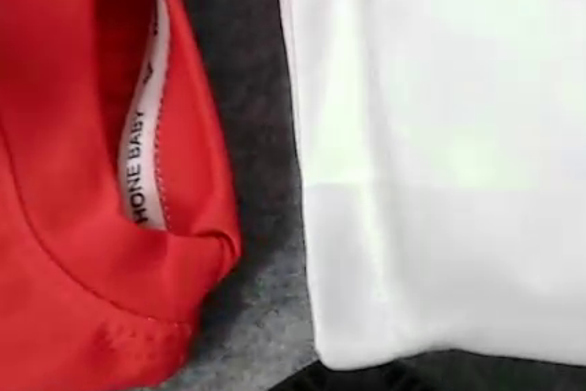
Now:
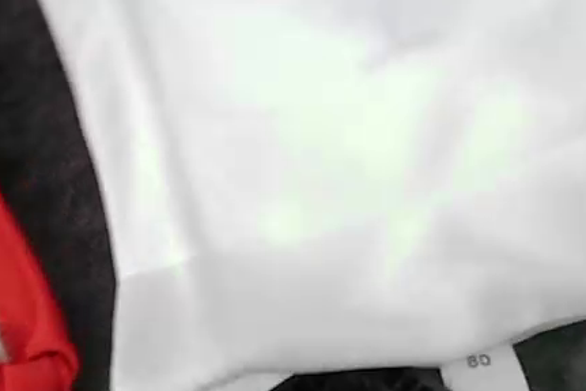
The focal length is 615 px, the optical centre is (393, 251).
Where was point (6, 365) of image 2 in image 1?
[169, 235]
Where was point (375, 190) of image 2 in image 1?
[584, 153]
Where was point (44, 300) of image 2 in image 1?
[224, 180]
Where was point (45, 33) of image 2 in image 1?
out of view
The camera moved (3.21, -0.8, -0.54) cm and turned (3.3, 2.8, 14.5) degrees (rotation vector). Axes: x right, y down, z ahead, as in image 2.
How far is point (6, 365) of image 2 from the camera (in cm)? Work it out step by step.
Same point in image 1: (169, 235)
Lens distortion: small
With the camera's turn undone = (169, 235) rotated by (-3.3, -2.8, -14.5) degrees = (142, 332)
Parallax in x = 142 - 6 = 136 px
Pixels from centre = 142 - 393 = -251 px
Depth = (focal length × move right - pixels from centre × move ahead) / parallax = (615 × 3.21 - (-251) × (-0.54)) / 136 = (1974.15 - 135.54) / 136 = 1838.61 / 136 = 13.5 cm
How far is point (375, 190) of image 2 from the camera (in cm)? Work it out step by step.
Same point in image 1: (584, 153)
Lens distortion: small
With the camera's turn undone = (584, 153) rotated by (-3.3, -2.8, -14.5) degrees = (525, 150)
Parallax in x = 525 - 375 = 150 px
Pixels from centre = 525 - 393 = 132 px
Depth = (focal length × move right - pixels from centre × move ahead) / parallax = (615 × 3.21 - 132 × (-0.54)) / 150 = (1974.15 - (-71.28)) / 150 = 2045.43 / 150 = 13.6 cm
